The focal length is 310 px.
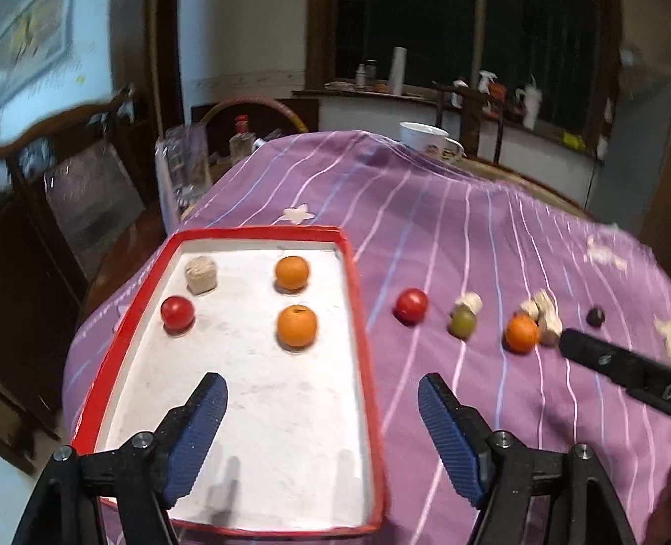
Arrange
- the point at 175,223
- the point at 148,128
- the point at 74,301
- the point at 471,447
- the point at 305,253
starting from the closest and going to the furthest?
the point at 471,447 < the point at 305,253 < the point at 175,223 < the point at 74,301 < the point at 148,128

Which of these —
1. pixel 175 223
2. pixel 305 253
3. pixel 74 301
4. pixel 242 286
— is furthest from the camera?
pixel 74 301

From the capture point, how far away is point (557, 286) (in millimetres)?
336

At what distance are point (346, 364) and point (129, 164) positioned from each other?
32.07 inches

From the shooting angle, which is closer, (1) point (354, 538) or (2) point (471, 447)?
(2) point (471, 447)

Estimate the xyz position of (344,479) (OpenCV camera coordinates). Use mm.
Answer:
(7, 130, 161)

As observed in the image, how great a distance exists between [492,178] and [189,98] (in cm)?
177.6

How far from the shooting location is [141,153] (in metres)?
1.17

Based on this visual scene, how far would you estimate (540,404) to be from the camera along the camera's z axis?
0.20 meters

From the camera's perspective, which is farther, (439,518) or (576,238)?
(576,238)

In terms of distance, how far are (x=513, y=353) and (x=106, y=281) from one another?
0.51m

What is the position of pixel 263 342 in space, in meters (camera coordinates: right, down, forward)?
(-0.061, 0.059, 0.248)

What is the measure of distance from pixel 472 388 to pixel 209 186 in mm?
556

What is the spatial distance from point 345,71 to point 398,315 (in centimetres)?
168.3

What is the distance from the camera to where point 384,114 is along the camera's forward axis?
1508mm

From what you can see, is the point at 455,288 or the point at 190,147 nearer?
the point at 455,288

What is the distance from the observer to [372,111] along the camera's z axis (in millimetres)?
1510

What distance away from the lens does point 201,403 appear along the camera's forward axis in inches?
3.49

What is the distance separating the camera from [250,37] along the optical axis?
1306mm

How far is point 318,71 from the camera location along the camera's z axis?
1400mm

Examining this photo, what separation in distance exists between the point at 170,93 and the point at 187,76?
272 mm

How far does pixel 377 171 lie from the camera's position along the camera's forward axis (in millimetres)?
570

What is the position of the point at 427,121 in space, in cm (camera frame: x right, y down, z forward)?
(50.8, -83.4, 148.0)
